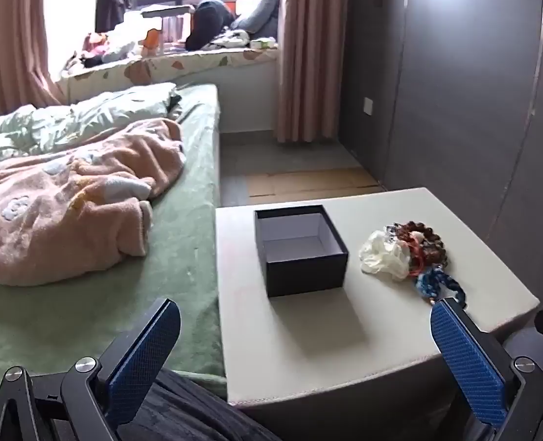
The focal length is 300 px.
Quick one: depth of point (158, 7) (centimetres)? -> 150.2 cm
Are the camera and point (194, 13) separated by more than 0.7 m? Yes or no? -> yes
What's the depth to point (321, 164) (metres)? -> 1.710 m
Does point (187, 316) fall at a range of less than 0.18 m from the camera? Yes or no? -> no
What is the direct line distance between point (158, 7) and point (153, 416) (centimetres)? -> 212.7 cm
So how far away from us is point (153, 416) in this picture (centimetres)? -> 15.6 cm
